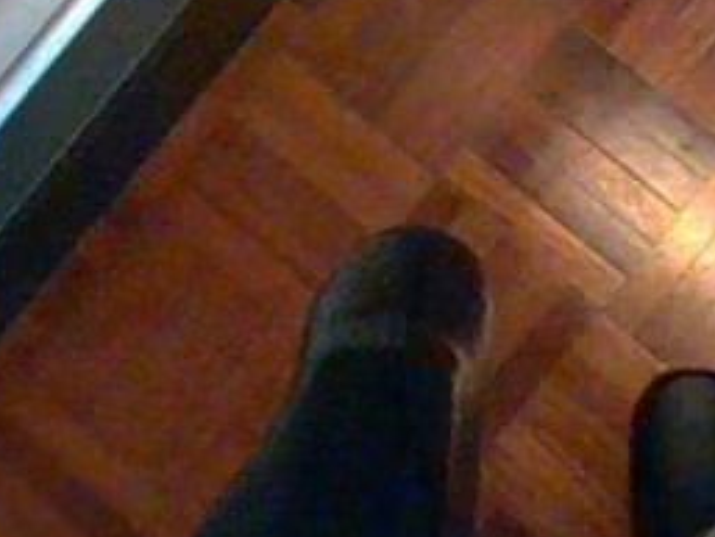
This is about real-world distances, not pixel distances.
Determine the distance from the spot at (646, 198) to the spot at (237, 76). 24.3cm
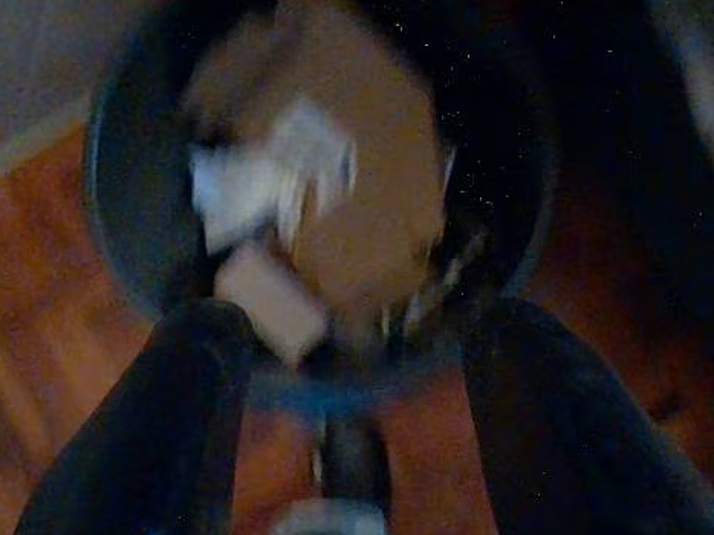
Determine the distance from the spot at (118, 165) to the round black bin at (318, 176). 15.2cm
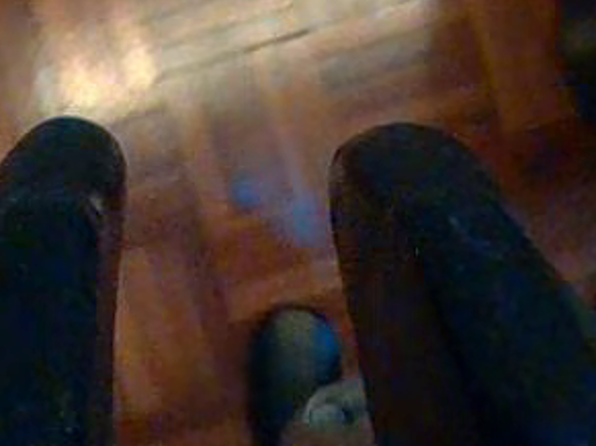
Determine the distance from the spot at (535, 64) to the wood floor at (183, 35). 27.0cm
